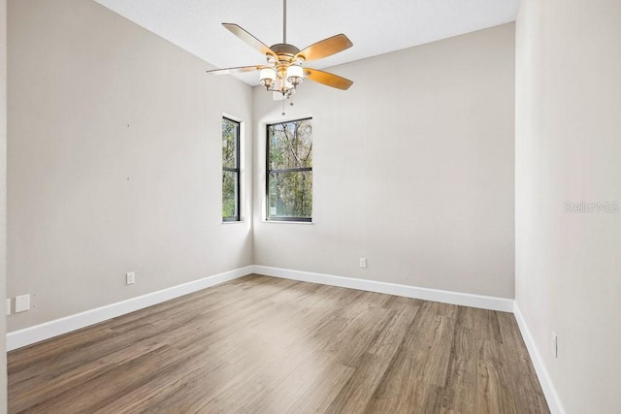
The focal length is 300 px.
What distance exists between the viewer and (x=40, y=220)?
2.48 meters

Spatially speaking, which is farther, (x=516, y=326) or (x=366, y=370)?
(x=516, y=326)

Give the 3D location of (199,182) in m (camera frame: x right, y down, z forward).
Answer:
(-1.45, -0.32, 3.95)

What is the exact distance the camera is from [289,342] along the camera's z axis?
2475mm

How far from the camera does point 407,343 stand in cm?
245

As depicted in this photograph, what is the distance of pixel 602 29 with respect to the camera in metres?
1.10

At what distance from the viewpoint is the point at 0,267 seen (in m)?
1.39

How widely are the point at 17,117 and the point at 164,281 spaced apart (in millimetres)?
2028

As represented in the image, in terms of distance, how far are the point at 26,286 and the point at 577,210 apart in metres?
3.65

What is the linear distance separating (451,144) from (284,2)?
226 centimetres

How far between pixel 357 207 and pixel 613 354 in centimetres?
305

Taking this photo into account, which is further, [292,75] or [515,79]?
[515,79]

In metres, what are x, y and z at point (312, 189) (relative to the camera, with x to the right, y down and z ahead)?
(0.03, -0.25, 4.34)

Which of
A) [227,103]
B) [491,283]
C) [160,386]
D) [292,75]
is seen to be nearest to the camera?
[160,386]

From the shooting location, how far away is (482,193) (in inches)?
128

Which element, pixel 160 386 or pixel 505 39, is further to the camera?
pixel 505 39

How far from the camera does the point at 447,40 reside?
3439 millimetres

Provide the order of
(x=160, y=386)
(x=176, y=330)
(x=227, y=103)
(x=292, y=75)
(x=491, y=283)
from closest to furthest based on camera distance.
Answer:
(x=160, y=386)
(x=292, y=75)
(x=176, y=330)
(x=491, y=283)
(x=227, y=103)

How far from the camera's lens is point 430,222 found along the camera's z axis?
3533mm

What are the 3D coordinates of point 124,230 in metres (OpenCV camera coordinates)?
(-1.90, 0.24, 3.09)

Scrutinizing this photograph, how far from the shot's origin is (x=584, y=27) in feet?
4.15

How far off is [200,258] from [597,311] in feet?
12.4

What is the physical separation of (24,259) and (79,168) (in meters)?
0.85
